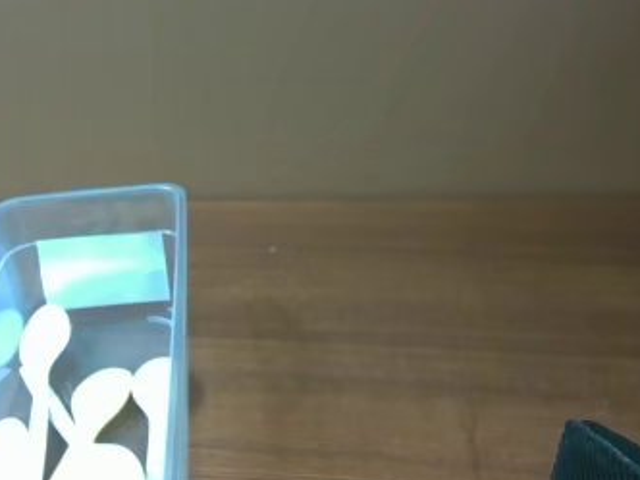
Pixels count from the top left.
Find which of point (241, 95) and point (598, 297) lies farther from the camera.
point (241, 95)
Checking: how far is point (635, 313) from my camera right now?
~45.6 centimeters
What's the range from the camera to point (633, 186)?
~63.2 centimeters
